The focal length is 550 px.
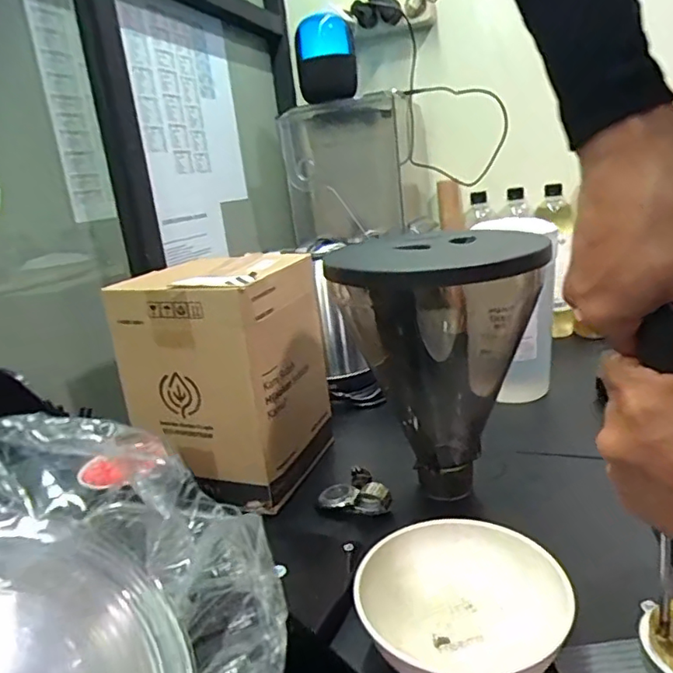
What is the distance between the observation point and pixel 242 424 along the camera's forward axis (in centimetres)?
55.7

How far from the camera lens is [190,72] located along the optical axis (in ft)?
2.71

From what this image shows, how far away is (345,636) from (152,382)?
1.003 feet

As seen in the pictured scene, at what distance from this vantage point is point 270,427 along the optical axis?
559 mm

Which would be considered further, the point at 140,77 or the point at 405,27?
the point at 405,27

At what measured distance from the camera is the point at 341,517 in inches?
22.01

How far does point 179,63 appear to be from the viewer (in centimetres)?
79.7

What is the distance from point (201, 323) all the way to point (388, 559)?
0.879ft

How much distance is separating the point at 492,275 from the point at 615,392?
16.0 centimetres

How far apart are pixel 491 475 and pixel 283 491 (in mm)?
229

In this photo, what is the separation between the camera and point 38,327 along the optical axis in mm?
541

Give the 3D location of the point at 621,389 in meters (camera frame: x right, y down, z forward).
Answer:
(0.149, 0.028, 0.289)

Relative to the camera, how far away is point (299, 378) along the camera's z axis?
0.61 metres

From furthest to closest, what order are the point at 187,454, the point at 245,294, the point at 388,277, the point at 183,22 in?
1. the point at 183,22
2. the point at 187,454
3. the point at 245,294
4. the point at 388,277

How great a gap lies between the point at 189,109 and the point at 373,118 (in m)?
0.31

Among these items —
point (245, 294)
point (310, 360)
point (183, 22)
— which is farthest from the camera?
point (183, 22)

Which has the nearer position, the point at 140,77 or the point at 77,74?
the point at 77,74

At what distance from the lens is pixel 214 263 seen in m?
0.65

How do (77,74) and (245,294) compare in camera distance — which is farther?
(77,74)

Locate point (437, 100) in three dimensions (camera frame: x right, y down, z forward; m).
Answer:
(0.177, -0.411, 0.964)

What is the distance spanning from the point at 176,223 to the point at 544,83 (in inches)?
29.38

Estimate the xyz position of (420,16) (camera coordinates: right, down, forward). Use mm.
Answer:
(154, -583, 1009)

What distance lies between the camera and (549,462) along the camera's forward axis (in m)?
0.62
